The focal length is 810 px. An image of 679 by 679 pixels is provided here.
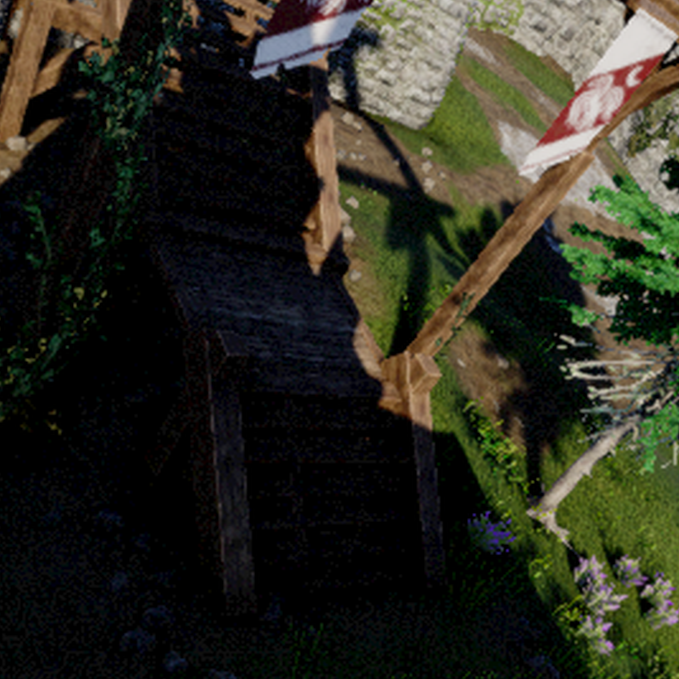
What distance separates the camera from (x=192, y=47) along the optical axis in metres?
12.4

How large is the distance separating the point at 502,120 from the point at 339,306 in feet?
61.2

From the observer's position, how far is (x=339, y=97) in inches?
941

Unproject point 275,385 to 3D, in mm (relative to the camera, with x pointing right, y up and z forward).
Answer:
(-738, -625, 9858)

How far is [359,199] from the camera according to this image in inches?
733

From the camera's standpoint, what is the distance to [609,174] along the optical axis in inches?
1247

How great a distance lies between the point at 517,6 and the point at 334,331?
2802 cm

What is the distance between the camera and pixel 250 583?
869 centimetres

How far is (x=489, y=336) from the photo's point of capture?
17245 millimetres

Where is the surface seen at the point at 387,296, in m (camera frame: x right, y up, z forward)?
(0.93, 0.66, 15.33)

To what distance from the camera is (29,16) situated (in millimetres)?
13871

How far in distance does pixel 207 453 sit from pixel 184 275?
2.68 meters

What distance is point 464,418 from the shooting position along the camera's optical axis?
13.9 m

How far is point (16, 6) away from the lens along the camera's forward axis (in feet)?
55.5

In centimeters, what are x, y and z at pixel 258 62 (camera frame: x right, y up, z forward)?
(-68, 232, 780)
